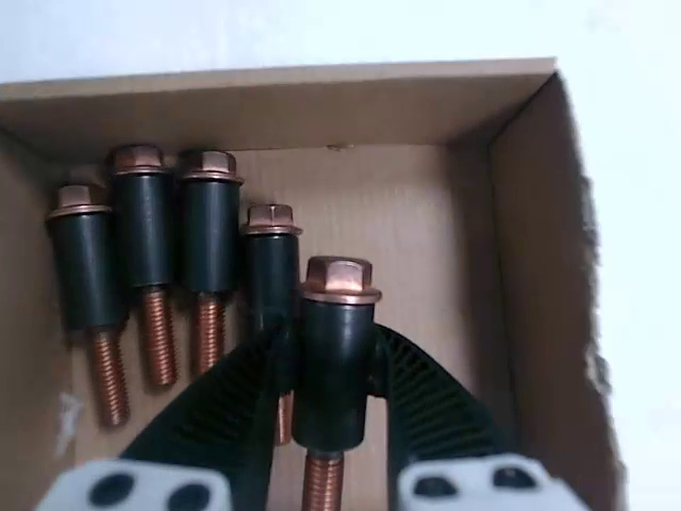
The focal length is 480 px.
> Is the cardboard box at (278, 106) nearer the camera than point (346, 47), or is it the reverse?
The cardboard box at (278, 106)
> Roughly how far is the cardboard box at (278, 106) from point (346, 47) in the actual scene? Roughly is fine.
6 cm
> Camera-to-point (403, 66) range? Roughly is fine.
12 cm
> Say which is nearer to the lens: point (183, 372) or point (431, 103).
Point (431, 103)
